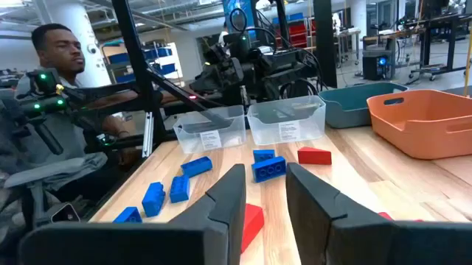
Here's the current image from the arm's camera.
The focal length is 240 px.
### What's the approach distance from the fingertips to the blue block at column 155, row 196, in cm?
26 cm

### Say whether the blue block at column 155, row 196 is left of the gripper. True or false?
true

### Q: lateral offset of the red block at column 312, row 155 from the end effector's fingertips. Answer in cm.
right 13 cm

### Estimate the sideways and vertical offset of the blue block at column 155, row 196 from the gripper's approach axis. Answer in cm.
left 16 cm; down 19 cm

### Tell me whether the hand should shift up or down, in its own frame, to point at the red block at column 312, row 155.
down

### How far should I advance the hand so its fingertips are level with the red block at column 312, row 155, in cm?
34 cm

